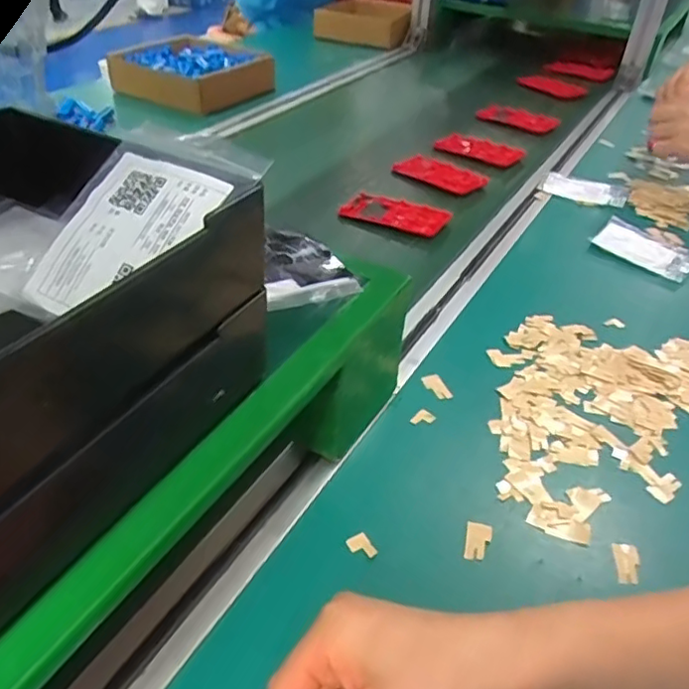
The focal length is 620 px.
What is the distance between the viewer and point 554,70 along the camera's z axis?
1230mm

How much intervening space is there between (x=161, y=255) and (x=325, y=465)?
217 mm

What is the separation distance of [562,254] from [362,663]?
535mm

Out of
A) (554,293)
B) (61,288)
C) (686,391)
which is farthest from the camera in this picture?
(554,293)

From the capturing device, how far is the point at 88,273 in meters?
0.252

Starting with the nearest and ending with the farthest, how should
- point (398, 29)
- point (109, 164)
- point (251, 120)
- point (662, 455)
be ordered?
point (109, 164) < point (662, 455) < point (251, 120) < point (398, 29)

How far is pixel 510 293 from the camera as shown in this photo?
74.7 cm

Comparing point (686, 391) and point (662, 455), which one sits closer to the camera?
point (662, 455)

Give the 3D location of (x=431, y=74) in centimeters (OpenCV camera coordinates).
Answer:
(17.4, -53.9, 123.0)

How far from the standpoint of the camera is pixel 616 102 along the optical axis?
45.31 inches

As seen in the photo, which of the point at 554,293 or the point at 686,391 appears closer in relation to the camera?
the point at 686,391

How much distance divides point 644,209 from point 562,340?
1.045 ft

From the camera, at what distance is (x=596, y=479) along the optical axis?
427mm

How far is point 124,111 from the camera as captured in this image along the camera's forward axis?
39.56 inches

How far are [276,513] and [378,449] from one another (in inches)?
3.42

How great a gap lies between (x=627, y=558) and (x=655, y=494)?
0.062 metres

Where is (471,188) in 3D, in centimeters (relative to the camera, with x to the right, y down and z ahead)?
(15.9, -19.7, 77.3)

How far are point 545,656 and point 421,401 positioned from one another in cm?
23.2

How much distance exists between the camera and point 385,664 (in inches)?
10.28

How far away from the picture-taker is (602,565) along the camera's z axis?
1.238ft

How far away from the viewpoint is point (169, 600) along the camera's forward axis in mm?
387

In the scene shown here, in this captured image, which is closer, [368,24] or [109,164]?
[109,164]

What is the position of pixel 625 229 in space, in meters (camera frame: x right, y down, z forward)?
(0.309, -0.126, 0.677)
